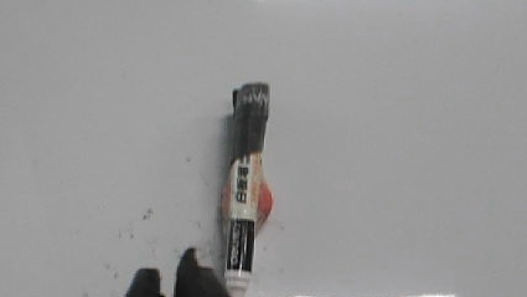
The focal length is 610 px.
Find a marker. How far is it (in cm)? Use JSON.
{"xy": [247, 190], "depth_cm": 34.0}
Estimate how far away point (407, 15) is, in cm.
39.4
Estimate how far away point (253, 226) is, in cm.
33.7
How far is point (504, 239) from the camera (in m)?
0.354
